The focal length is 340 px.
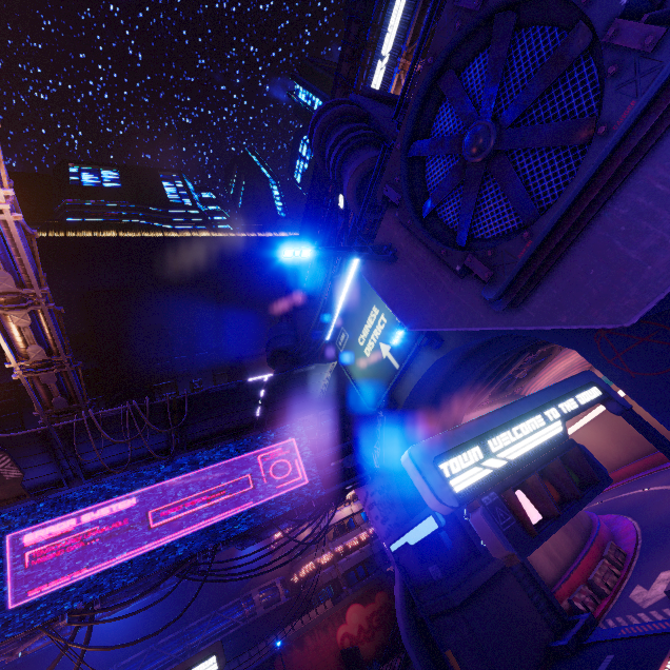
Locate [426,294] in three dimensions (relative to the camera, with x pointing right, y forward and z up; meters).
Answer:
(2.35, 8.70, 1.05)

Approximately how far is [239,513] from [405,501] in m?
9.15

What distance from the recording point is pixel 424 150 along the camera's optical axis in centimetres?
706

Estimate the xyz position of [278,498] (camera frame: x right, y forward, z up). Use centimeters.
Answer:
(-300, 1794, -872)

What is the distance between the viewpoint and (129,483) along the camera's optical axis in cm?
1568

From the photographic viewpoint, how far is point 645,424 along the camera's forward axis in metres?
6.47

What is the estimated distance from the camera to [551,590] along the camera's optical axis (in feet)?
61.0

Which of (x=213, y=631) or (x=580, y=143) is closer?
(x=580, y=143)

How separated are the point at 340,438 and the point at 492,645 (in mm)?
12392

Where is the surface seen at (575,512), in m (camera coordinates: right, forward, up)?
(3.25, 4.55, -2.39)

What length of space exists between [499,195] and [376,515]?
69.4ft

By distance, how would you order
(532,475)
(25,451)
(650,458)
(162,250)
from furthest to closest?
1. (162,250)
2. (650,458)
3. (25,451)
4. (532,475)

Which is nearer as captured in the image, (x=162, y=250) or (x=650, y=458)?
(x=650, y=458)

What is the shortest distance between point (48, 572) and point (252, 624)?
29238 mm

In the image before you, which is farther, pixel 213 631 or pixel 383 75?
pixel 383 75

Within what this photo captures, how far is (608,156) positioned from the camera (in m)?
4.49

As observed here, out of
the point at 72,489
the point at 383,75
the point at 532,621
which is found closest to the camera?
the point at 72,489

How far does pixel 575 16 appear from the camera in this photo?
4756 mm

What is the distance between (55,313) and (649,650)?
104 ft

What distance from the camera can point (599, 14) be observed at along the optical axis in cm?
426

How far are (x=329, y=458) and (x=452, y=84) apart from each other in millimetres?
19512

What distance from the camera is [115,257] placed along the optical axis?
68.1m

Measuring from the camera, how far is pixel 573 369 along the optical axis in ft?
116
